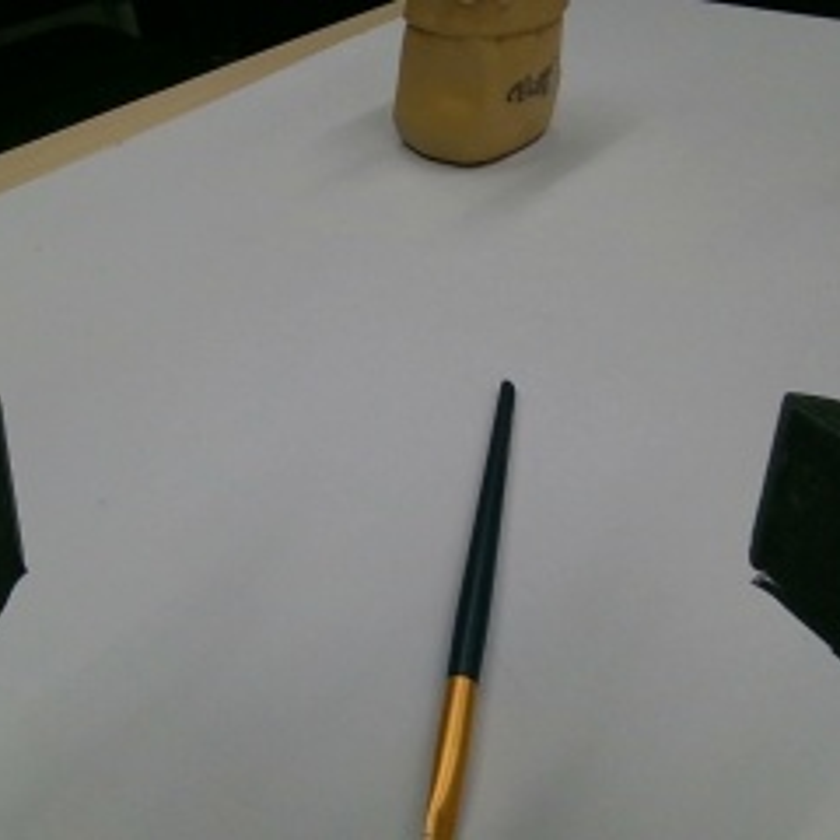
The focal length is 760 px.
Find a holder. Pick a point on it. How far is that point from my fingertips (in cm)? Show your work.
Where the fingertips would meet: at (401, 463), depth ~ 11.2 cm
Holder: at (481, 82), depth ~ 34.2 cm
Forward = object depth - fingertip depth = 34.2 - 11.2 = 23.0 cm
Right of the fingertips ~ 5.8 cm
Down from the fingertips ~ -15.9 cm
Distance = sqrt(forward**2 + right**2 + down**2) = sqrt(23.0**2 + 5.8**2 + (-15.9)**2) = 28.6 cm
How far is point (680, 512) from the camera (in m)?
0.208
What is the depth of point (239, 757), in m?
0.166
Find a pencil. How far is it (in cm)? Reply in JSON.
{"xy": [477, 579], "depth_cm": 19.2}
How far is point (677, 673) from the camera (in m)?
0.174
